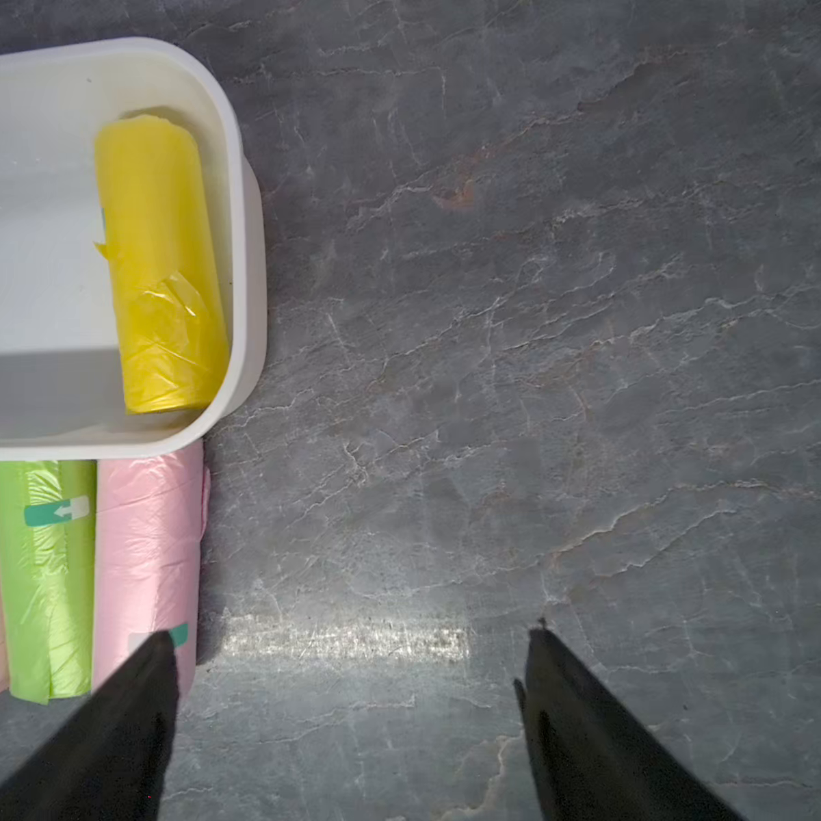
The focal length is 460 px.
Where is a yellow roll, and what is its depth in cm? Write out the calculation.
Location: (158, 249)
Opposite edges: (110, 270), (213, 254)
Span in the image = √((213 - 110)² + (270 - 254)²) = 104 px
True span ≈ 4.8 cm
Distance from the camera = focal length × true span / span in the image = 460 × 4.8 / 104 = 21.2 cm
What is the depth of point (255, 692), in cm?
26.1
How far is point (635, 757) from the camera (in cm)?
6.0
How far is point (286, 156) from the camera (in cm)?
25.1
